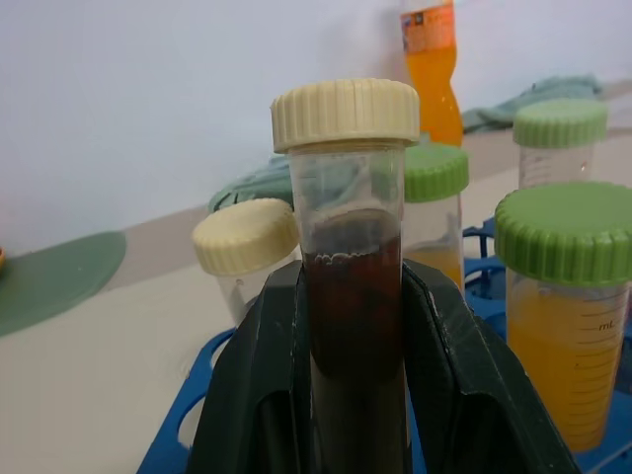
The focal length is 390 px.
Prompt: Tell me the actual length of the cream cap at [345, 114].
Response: Approximately 3 cm.

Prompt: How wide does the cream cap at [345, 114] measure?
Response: Approximately 1 cm.

